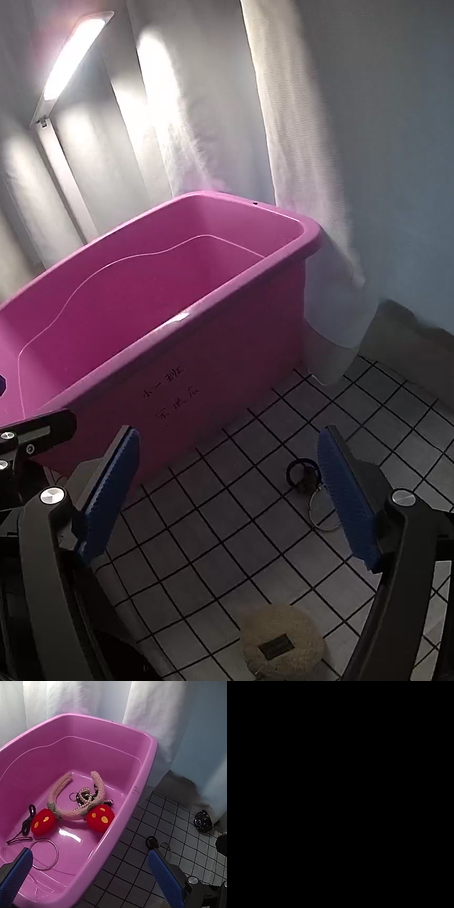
(1) When you look at this picture and think about how far things are from the camera, which would you say is nearer, the fuzzy headband at (73, 813) or the surface at (151, 693)?
Solution: the surface at (151, 693)
(2) What's the camera's distance to the black watch at (203, 821)?
Solution: about 0.356 meters
(3) Compute the norm of the vector from the dark hair clip at (20, 840) to the black watch at (203, 821).
Solution: about 0.486 meters
(4) Distance from the white curtain at (90, 684) to the fuzzy headband at (73, 813)?
Solution: about 0.301 meters
(5) I'd like the distance from the camera to the dark hair clip at (20, 840).
Solution: about 0.271 meters
